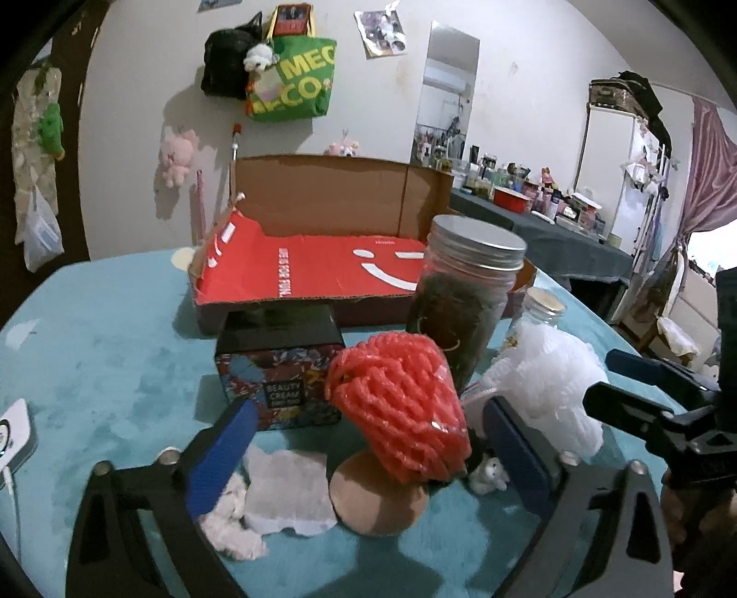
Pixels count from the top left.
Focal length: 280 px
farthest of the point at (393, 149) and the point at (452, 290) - The point at (393, 149)
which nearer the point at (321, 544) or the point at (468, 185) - The point at (321, 544)
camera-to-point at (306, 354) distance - 5 in
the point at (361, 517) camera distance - 5 in
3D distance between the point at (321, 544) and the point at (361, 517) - 1 in
